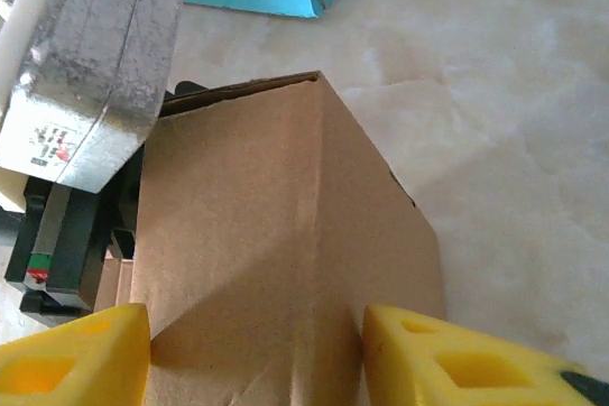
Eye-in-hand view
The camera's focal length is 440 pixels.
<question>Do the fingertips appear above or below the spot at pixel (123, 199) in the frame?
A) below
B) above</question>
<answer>A) below</answer>
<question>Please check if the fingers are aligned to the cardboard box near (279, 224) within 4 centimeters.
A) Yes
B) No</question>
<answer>A) Yes</answer>
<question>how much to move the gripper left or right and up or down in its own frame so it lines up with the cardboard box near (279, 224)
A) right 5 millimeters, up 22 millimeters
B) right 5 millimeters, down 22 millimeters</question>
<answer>A) right 5 millimeters, up 22 millimeters</answer>
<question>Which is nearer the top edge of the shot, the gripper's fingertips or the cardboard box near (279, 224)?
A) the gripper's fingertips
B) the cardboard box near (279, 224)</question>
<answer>B) the cardboard box near (279, 224)</answer>
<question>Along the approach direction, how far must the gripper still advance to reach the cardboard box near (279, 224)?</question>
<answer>6 millimeters</answer>
